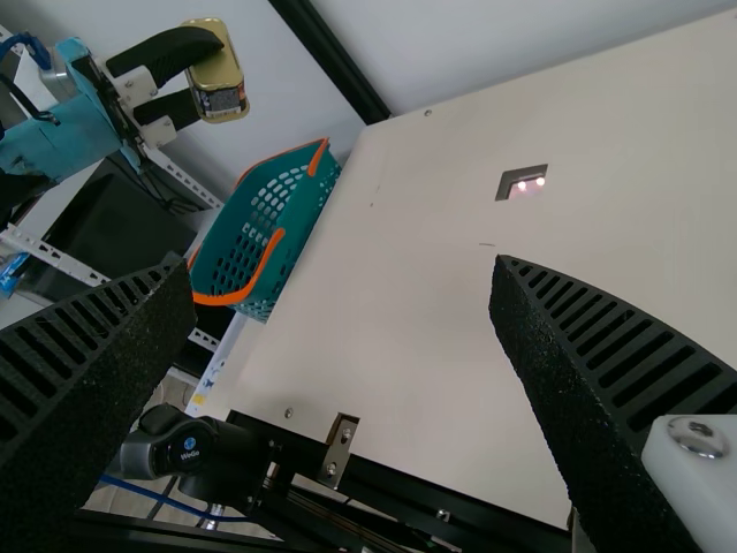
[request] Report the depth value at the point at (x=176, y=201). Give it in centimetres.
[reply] 142.1
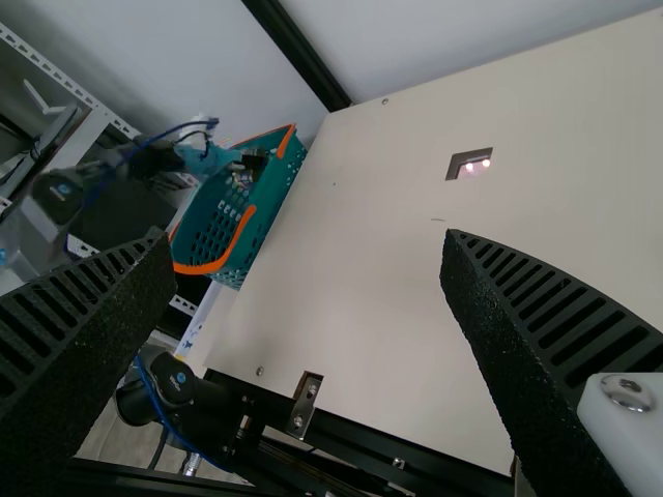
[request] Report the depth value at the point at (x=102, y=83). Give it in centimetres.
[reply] 126.9
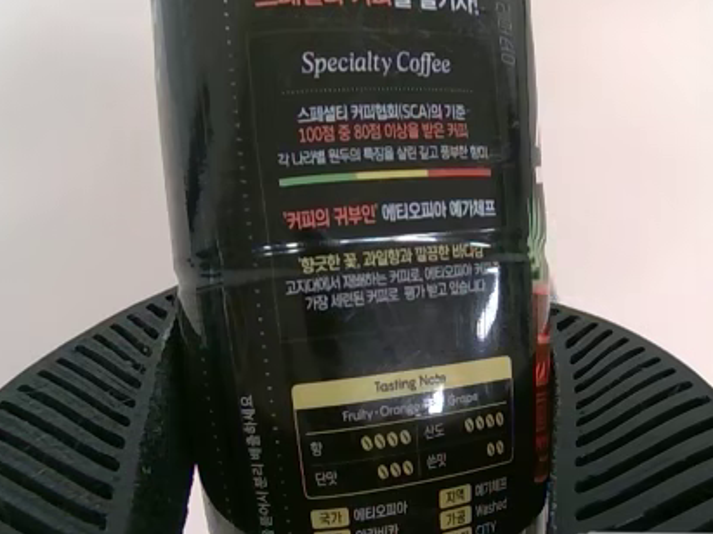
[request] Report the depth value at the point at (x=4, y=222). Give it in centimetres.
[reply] 29.8
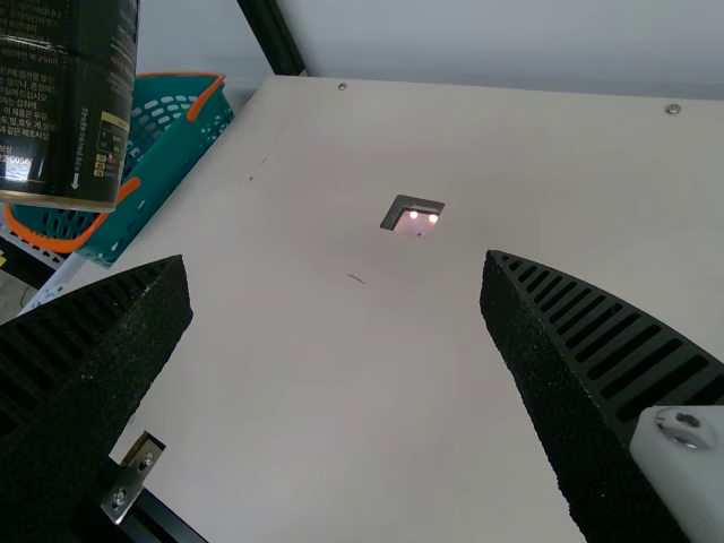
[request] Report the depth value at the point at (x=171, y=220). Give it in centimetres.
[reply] 65.7
